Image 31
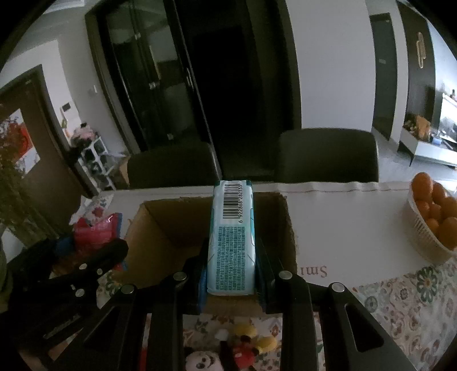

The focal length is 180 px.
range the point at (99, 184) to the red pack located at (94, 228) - 2.086 meters
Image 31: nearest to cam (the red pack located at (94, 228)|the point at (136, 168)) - The red pack located at (94, 228)
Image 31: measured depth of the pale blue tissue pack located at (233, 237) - 0.096 meters
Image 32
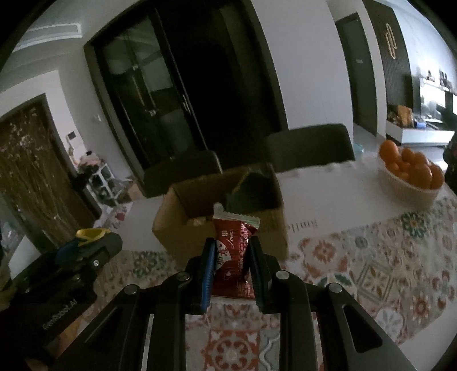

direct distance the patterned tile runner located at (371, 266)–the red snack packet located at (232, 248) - 0.329 meters
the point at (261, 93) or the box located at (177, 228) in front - The box located at (177, 228)
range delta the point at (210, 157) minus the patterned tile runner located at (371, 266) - 0.404 meters
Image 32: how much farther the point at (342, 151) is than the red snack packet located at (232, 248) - 0.471 meters
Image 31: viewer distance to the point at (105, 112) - 1.222 meters
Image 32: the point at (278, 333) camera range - 0.223 meters
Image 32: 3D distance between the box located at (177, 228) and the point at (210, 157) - 0.421 meters
